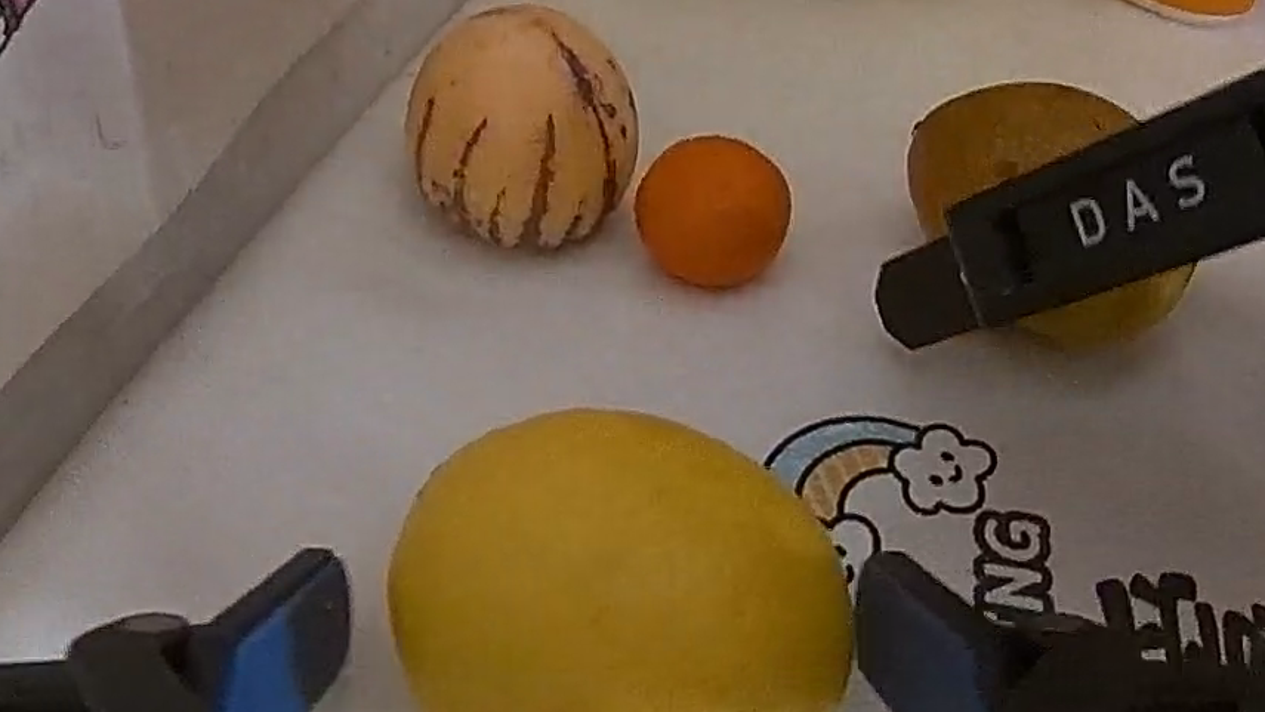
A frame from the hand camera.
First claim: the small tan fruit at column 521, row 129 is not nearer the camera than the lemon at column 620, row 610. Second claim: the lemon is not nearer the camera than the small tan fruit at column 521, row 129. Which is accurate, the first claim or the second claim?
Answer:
the first claim
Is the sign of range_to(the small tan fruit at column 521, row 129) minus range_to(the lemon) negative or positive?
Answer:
positive
